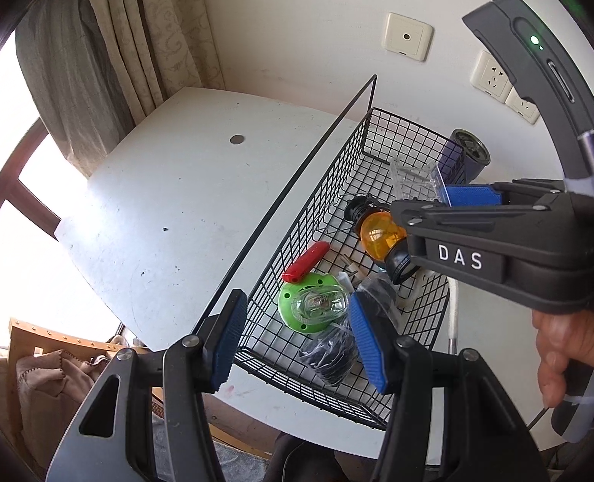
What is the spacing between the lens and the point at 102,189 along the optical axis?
1.077ft

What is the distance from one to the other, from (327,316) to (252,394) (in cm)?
12.4

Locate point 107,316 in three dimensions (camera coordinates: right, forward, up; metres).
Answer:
(-0.951, 0.844, -0.387)

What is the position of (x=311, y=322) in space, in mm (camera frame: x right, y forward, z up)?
(13, 201, -73)

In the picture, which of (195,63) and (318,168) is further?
(195,63)

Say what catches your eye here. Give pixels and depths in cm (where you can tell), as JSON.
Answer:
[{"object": "black wire basket", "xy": [317, 191]}, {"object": "red stick", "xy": [306, 262], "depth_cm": 24.0}, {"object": "dark blue cup", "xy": [466, 154], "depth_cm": 24.9}, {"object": "clear dome", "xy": [312, 306]}, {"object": "clear plastic box", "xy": [415, 179]}, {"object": "orange-bulbed lantern", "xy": [380, 236], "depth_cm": 23.2}]

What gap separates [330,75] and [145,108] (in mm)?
450

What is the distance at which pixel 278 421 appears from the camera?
19.6cm

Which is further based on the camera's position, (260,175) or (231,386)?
(260,175)

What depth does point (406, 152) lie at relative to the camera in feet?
1.16

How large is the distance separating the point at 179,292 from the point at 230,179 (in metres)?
0.18

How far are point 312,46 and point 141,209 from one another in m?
0.46

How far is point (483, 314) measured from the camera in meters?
0.23

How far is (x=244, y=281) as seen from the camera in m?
0.27

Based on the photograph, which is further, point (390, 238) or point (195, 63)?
point (195, 63)

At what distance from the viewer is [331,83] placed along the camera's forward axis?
0.43 meters

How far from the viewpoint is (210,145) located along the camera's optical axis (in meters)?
0.36

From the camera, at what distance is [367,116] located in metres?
0.28
